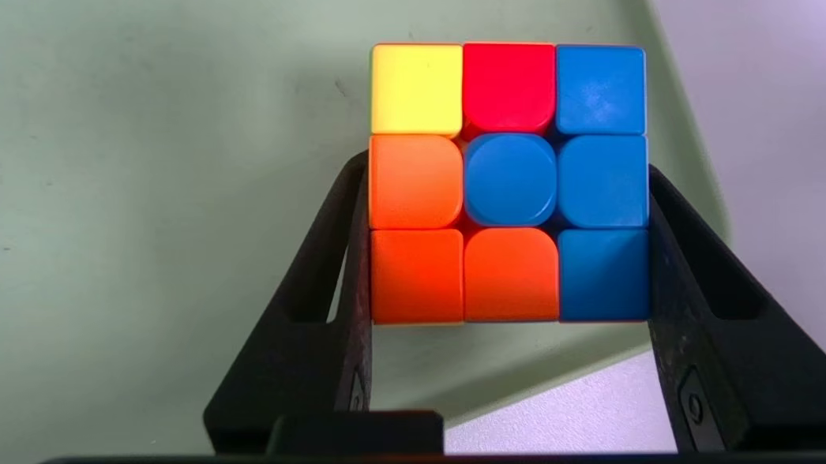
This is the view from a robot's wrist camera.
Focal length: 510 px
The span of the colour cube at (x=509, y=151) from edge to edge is 0.058 m.
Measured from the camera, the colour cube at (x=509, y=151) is 0.107 m away.
